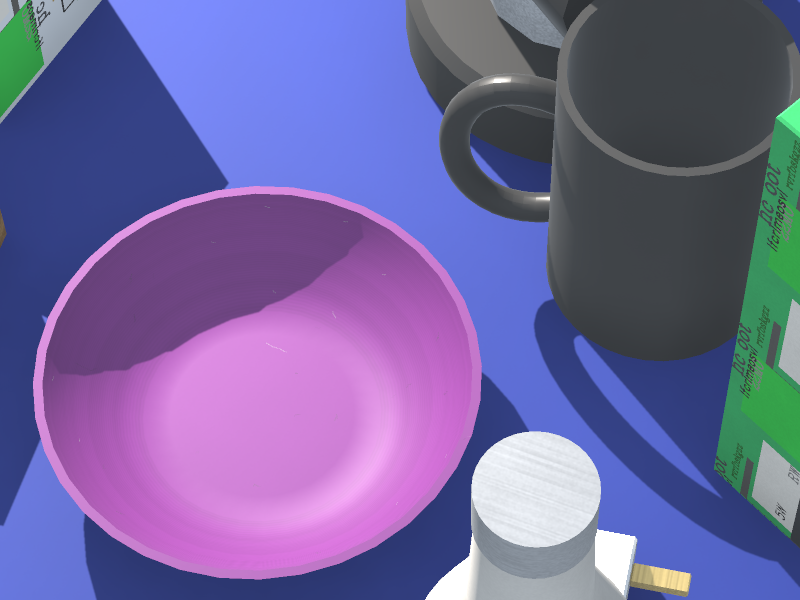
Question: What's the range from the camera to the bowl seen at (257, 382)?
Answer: around 934 mm

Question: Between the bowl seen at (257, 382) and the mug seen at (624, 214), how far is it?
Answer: around 142 mm

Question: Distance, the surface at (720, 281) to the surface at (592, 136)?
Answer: around 80 mm

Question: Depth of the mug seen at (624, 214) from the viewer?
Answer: around 870 mm

